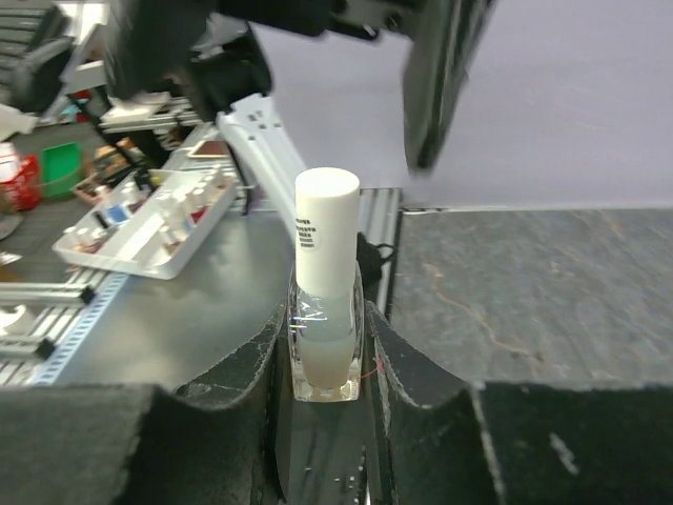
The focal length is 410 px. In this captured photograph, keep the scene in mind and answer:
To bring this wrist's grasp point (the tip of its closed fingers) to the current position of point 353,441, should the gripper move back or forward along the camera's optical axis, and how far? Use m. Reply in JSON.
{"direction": "forward", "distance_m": 0.309}

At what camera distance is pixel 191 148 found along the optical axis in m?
1.043

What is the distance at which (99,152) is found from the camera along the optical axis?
290.5 cm

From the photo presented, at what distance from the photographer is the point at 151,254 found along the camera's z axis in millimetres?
735

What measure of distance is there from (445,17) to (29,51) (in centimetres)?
60.5

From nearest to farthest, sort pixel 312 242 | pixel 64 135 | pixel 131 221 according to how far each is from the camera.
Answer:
pixel 312 242 → pixel 131 221 → pixel 64 135

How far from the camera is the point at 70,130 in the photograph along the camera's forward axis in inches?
138.80

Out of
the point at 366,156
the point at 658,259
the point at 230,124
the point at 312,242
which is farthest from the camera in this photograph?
the point at 366,156

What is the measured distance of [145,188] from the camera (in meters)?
0.857

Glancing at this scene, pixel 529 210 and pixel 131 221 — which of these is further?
pixel 131 221

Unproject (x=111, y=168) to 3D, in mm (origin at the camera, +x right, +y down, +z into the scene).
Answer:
(-1399, -530, 2564)

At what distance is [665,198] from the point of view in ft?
2.147

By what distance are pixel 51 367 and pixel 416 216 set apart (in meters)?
0.628

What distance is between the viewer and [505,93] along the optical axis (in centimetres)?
62.1

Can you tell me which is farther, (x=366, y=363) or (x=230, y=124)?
(x=230, y=124)

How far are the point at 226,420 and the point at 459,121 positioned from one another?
0.683 meters

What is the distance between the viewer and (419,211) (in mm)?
725

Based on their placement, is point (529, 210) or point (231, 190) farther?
point (231, 190)

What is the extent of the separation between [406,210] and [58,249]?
64.4 centimetres

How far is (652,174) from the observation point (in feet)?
2.170

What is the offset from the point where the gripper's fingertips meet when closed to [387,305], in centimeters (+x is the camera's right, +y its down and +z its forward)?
(7.7, 5.4, 44.0)

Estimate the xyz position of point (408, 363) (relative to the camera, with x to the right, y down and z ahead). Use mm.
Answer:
(17, 26, 96)

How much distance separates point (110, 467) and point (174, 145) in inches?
52.29

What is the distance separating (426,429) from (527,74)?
66.2 cm

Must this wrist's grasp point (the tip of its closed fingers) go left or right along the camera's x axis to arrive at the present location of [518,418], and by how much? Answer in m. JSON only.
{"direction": "right", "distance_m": 0.019}

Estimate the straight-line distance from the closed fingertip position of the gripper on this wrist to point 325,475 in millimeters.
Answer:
361

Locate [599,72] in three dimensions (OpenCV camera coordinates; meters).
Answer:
(0.376, -0.256, 0.576)
